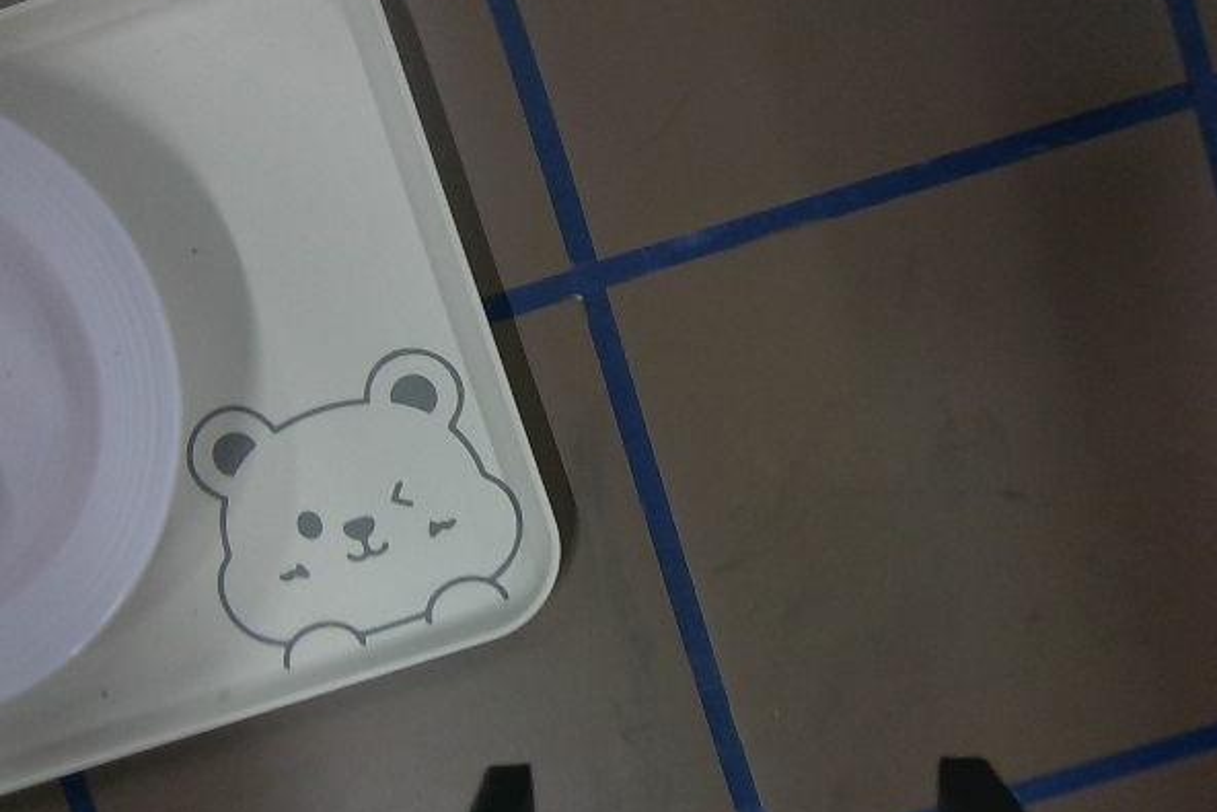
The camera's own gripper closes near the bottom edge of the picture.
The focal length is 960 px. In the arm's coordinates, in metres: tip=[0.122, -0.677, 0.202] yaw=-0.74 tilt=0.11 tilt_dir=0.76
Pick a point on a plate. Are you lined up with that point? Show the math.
Plate: pixel (89, 368)
Where the gripper would land: (692, 614)
Gap right in the picture ≈ -0.218 m
Gap up in the picture ≈ 0.098 m
Picture right, in the arm's axes = (cos(yaw), sin(yaw)) = (cos(-0.74), sin(-0.74)) = (0.738, -0.674)
Picture up, in the arm's axes = (-sin(yaw), cos(yaw)) = (0.674, 0.738)
Move = gap right × picture right + gap up × picture up = -0.218 × (0.738, -0.674) + 0.098 × (0.674, 0.738) = (-0.095, 0.219) m
Goal = tip + move = (0.122, -0.677) + (-0.095, 0.219) = (0.027, -0.458) m
Distance to move = √((-0.095)² + 0.219²) = 0.239 m
Lined up (within 0.02 m)? 0.239 ≥ 0.02, so no
